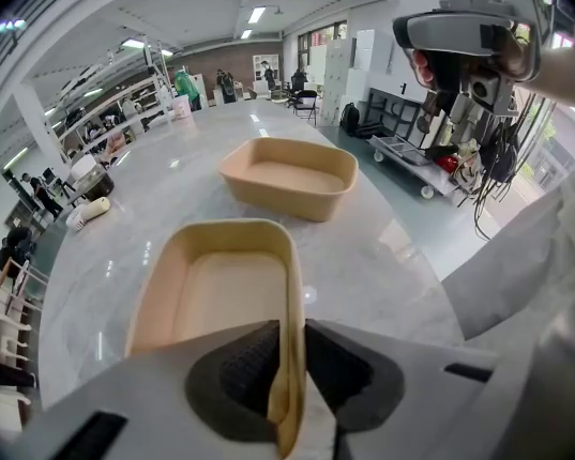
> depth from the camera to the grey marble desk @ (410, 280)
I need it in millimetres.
137 mm, roughly.
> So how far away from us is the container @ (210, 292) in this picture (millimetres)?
That's 132 mm.
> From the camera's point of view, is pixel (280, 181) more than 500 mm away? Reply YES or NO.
NO
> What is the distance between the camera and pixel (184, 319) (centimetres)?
It's about 12.2 cm away.
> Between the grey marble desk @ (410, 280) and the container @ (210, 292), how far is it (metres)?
Around 0.198 m.
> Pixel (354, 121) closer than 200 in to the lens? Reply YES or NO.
YES
